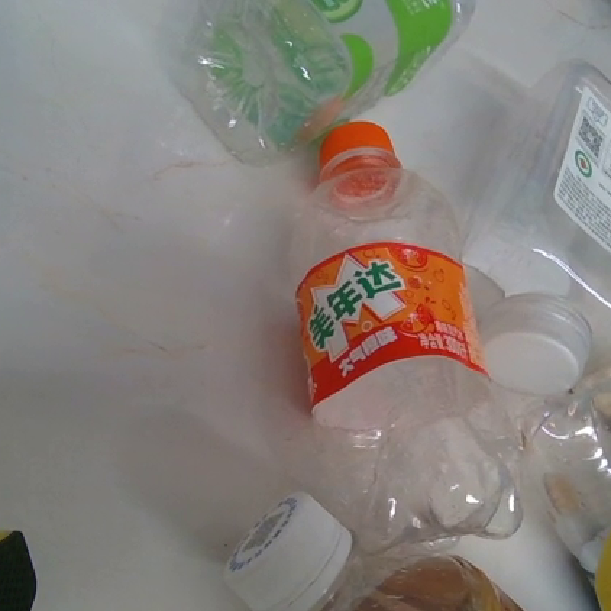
Sweeping your eyes across this photo in one direction, from which side, right or left, should you start so that the orange-capped bottle located at (390, 310) is seen before the white-capped bottle located at (291, 556)?
A) right B) left

A

After turning the image 90 degrees clockwise, is the white-capped bottle located at (291, 556) below or above the orange-capped bottle located at (390, 310)?
A) below B) above

B

